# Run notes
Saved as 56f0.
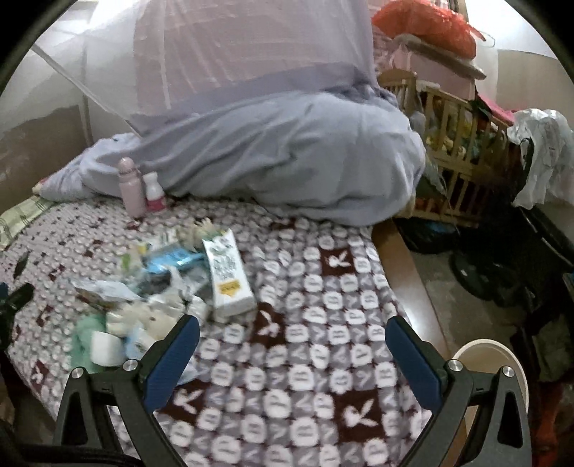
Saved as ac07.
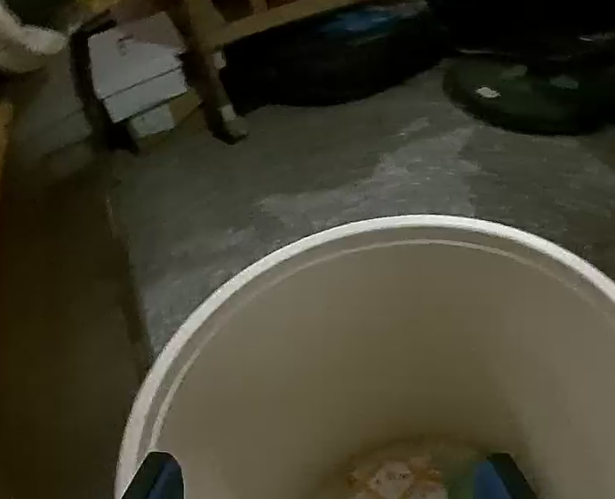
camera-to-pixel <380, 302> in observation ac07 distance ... 0.325 m
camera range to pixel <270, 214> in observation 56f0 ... 0.445 m
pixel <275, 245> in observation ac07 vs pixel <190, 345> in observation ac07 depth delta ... 0.569 m
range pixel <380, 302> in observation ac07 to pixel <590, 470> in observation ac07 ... 0.167 m
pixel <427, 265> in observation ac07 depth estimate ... 0.306 m
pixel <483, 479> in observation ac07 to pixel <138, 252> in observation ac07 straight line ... 0.864 m
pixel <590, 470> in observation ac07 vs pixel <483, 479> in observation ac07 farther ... Pixel <590, 470> in observation ac07
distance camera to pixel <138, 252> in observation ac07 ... 0.903 m
